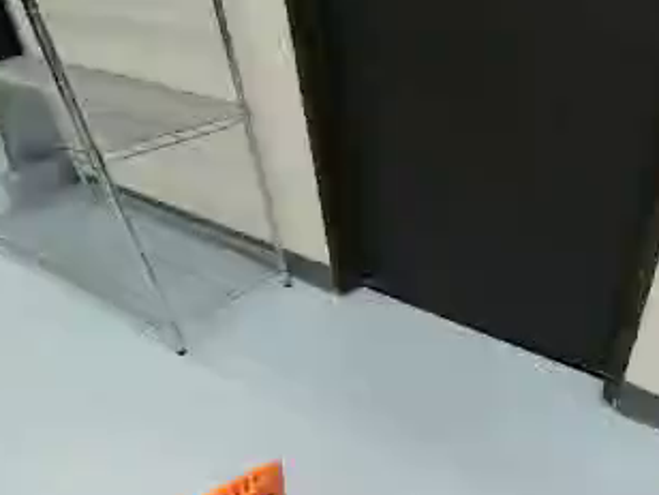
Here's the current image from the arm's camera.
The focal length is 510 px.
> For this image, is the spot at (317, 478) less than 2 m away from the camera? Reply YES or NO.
YES
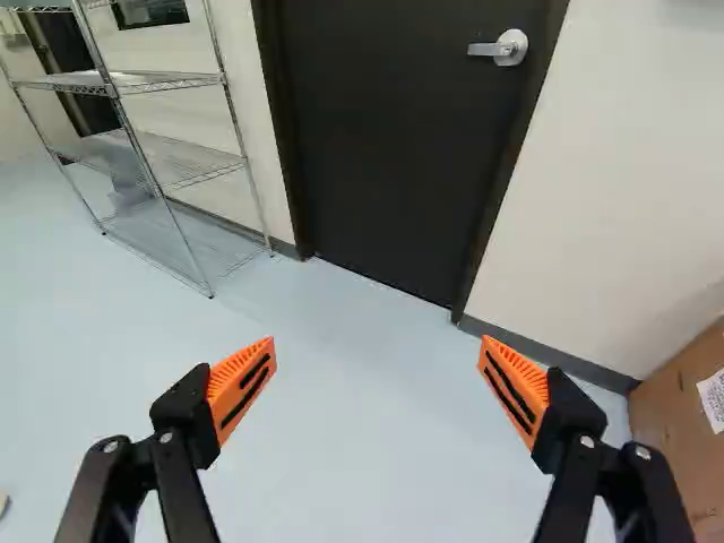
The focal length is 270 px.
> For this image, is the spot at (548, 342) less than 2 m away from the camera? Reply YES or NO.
YES
